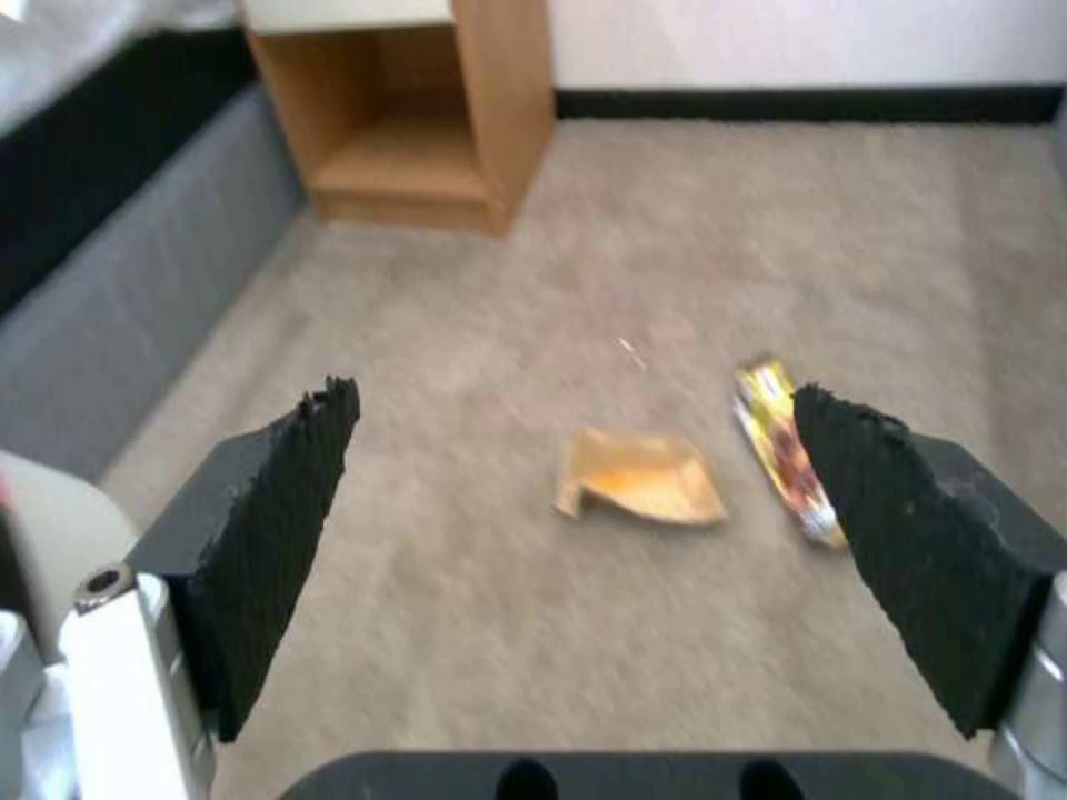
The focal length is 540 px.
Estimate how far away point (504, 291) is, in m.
0.865
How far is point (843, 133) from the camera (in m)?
0.943
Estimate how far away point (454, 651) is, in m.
0.564
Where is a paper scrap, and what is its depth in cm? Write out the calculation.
Location: (642, 478)
Endpoints: (562, 470), (714, 482)
Apparent size = sqrt((714 - 562)^2 + (482 - 470)^2) = 152 px
True size: about 16.2 cm
Depth = focal length * true size / apparent size = 540 * 16.2 / 152 = 57.6 cm
